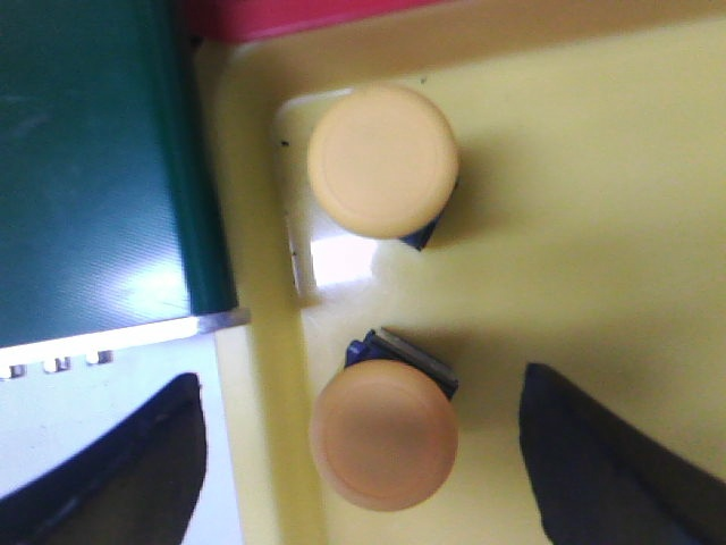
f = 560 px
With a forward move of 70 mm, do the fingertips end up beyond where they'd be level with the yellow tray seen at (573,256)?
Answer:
No.
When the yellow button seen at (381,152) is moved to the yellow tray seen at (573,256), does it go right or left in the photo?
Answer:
Right.
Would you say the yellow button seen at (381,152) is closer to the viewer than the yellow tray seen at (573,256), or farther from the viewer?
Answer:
Closer.
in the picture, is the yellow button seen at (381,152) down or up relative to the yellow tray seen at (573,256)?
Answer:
Up.
